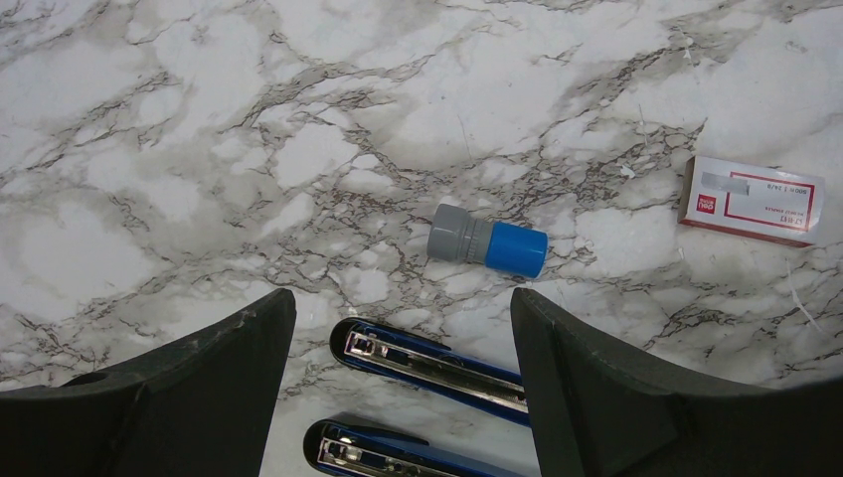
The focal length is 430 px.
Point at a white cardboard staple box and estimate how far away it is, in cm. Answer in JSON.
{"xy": [748, 201], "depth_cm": 24.0}
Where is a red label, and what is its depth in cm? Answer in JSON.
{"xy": [707, 203], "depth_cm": 24.2}
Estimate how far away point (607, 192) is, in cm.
26.1
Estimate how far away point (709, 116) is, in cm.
26.0
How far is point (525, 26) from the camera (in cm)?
28.5
